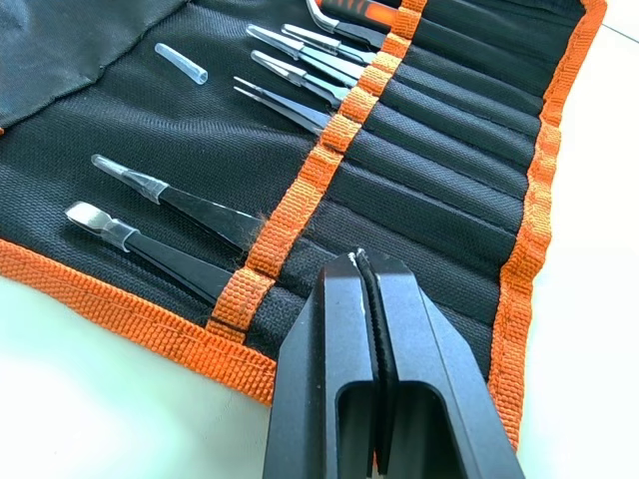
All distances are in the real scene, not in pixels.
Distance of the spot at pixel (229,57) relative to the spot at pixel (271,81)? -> About 1.9 centimetres
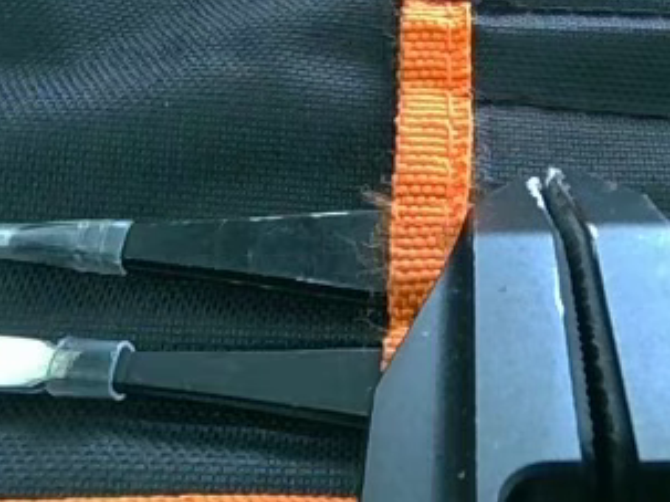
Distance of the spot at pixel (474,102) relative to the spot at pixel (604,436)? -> About 6.1 centimetres
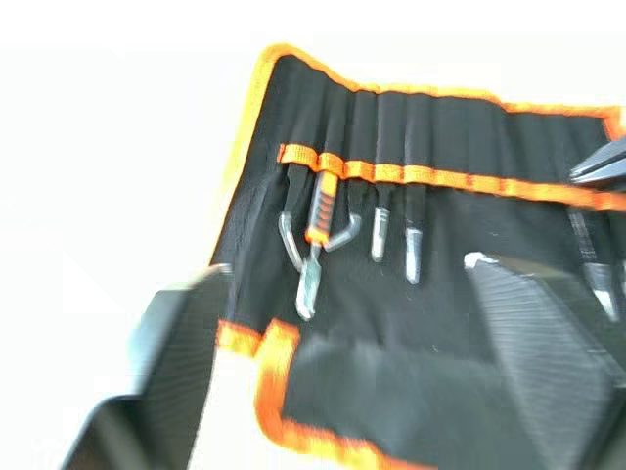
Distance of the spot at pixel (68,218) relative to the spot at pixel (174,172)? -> About 5.4 centimetres
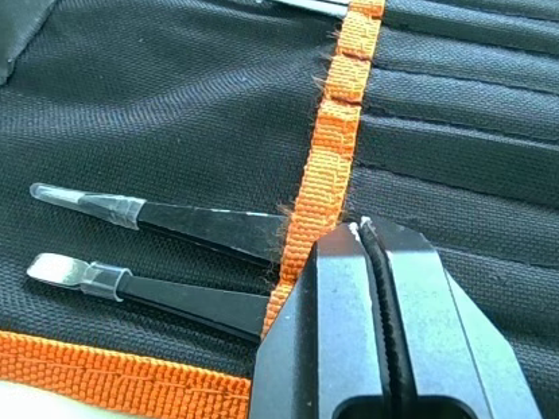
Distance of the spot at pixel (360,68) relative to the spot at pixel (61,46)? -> About 7.6 centimetres
